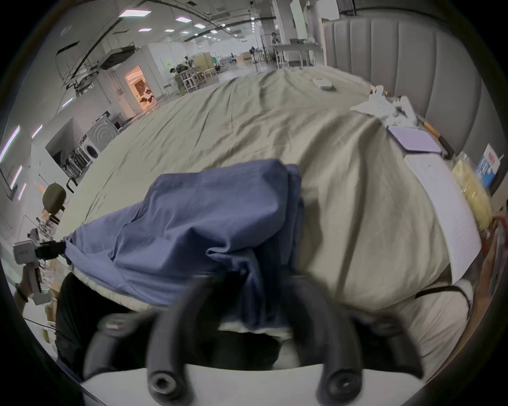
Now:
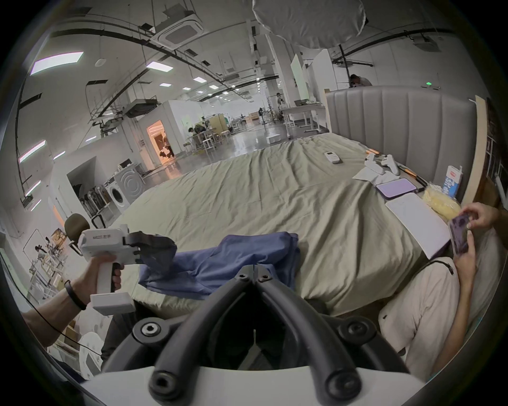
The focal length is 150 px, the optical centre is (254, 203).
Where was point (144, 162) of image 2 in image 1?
[123, 111]
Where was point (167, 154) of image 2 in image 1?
[148, 98]
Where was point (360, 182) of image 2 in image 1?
[362, 116]
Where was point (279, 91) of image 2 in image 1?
[275, 31]
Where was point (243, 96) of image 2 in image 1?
[234, 35]
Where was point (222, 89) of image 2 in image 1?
[210, 28]
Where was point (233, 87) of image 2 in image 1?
[223, 26]
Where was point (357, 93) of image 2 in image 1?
[364, 23]
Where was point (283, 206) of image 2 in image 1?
[228, 138]
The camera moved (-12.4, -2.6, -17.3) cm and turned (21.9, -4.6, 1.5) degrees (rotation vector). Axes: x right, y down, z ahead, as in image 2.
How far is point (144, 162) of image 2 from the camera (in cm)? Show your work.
Match in image 1: (123, 111)
Lens distortion: too large to triangulate
Estimated depth ≈ 633.6 cm
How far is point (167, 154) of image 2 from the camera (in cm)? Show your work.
Match in image 1: (148, 98)
Lens distortion: too large to triangulate
Estimated depth ≈ 672.0 cm
